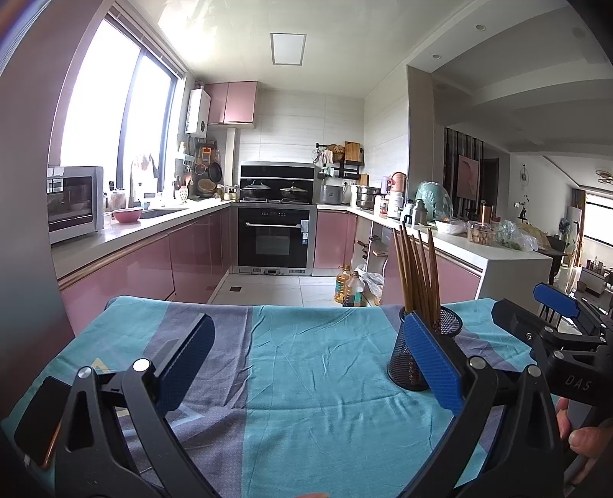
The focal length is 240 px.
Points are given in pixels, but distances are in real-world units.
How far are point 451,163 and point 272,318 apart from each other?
12.375ft

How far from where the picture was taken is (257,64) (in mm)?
1864

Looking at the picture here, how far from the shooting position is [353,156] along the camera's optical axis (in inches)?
111.37

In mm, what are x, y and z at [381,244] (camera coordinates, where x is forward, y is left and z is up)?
(1785, -572, 26)

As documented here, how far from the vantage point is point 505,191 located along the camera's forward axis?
10.731 feet

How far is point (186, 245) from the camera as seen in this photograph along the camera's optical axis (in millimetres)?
1265

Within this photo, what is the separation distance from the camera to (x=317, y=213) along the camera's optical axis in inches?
96.99

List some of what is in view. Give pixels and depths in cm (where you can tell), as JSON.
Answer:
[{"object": "black oven", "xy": [274, 238], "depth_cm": 249.2}, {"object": "black mesh holder", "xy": [404, 366]}]

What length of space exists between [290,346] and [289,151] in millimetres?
2817

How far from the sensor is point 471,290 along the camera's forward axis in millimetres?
697

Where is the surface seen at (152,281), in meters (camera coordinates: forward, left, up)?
(0.845, 0.670, -0.144)

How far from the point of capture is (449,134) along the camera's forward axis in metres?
2.922

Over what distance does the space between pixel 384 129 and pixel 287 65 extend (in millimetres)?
1239

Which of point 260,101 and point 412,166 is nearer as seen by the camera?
point 412,166

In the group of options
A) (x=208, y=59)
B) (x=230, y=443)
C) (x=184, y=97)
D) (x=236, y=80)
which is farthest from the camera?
(x=236, y=80)

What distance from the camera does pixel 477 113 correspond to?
211.6 cm

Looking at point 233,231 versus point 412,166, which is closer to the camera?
point 412,166

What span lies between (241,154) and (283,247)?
4.339 feet
